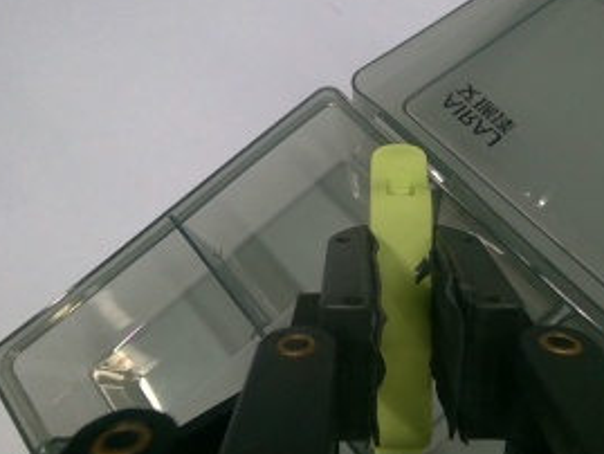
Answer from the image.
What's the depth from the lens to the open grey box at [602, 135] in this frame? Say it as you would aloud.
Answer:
Seventeen centimetres.
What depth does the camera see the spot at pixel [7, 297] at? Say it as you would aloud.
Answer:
Twenty centimetres.
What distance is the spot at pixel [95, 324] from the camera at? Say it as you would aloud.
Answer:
Seventeen centimetres.
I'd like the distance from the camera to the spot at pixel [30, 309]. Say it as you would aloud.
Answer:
Twenty centimetres.
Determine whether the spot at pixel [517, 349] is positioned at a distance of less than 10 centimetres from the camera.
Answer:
Yes.
